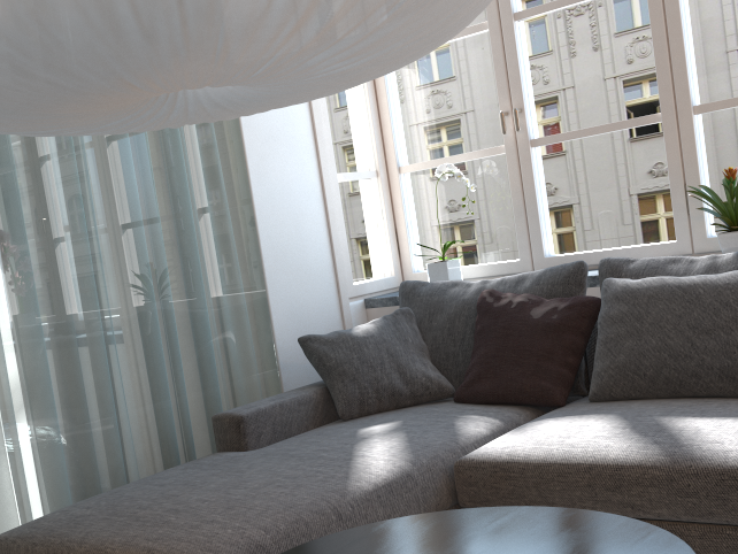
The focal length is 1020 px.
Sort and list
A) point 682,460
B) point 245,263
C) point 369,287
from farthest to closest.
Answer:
point 369,287 > point 245,263 > point 682,460

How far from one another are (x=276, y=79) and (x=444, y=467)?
1369 millimetres

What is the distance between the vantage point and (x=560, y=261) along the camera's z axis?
439 cm

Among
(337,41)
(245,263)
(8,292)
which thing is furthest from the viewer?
(245,263)

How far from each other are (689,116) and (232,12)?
8.80 feet

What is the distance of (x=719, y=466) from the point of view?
8.36 ft

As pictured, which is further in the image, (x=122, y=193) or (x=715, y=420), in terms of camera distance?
(x=122, y=193)

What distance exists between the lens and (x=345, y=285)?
4.53 metres

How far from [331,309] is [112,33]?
2.79 m

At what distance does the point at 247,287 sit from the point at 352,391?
0.67m

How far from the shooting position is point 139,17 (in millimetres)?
1708

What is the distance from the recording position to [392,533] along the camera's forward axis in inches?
82.9

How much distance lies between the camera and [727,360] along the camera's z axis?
313cm

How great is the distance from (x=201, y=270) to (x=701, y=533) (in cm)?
207

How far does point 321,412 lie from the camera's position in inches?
149

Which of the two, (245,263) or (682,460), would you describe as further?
(245,263)

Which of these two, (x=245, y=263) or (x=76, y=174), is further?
(x=245, y=263)

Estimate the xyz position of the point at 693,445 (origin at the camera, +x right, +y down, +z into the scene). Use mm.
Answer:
(842, 440, 2689)

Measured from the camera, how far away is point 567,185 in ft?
210

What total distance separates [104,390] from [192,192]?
0.86 meters

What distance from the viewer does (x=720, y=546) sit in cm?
254

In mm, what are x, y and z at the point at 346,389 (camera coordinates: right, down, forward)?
(-83, 412, 3716)

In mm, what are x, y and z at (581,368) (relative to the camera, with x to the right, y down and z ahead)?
(750, 327, 3658)
